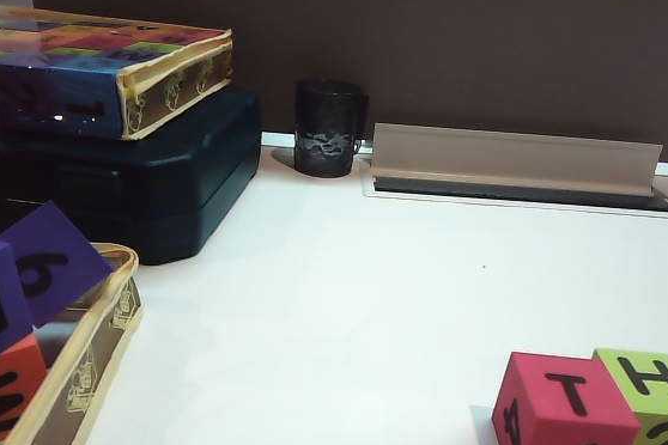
The lime green block near <663, 389> is the target; the vertical direction the black mug needs to travel in the image is down.
Horizontal move in the image needed to bring the lime green block near <663, 389> to the red block near <8, 379>: left.
Pushing the red block near <8, 379> to the black mug moves it, in depth from the camera, farther
In terms of distance from the viewer, the black mug is, compared with the pinkish-red block near <565, 424>, farther.
To place the black mug at the pinkish-red block near <565, 424>, the robot would have to move it horizontally to the right in the image.
